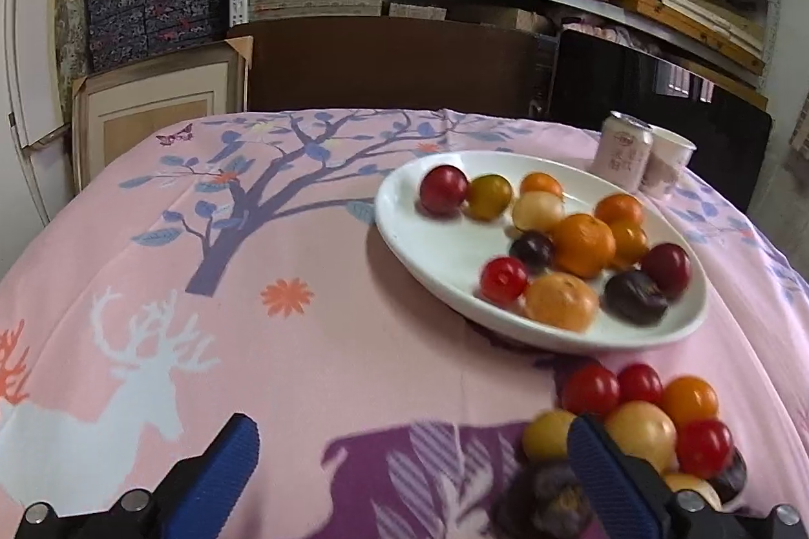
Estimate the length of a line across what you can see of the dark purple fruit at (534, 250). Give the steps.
True span ≈ 2.8 cm
Opposite edges: (518, 237), (551, 264)
Span in the image = √((551 - 518)² + (264 - 237)²) = 43 px
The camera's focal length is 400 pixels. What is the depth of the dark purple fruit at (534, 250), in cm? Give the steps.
Distance = focal length × true span / span in the image = 400 × 2.8 / 43 = 26.0 cm
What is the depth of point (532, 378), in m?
0.21
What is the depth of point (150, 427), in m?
0.16
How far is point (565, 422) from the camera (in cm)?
16.0
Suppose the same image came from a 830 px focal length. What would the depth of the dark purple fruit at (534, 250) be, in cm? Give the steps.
Distance = focal length × true span / span in the image = 830 × 2.8 / 43 = 54.0 cm
